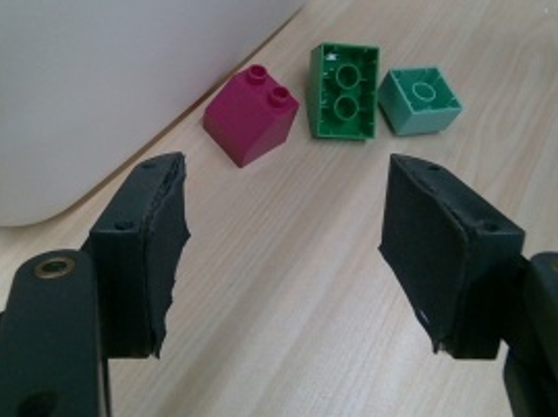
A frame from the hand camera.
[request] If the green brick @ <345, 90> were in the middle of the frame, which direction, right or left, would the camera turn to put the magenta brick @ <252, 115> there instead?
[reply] Left.
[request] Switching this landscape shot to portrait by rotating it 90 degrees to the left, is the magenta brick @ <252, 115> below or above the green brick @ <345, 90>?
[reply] Below.
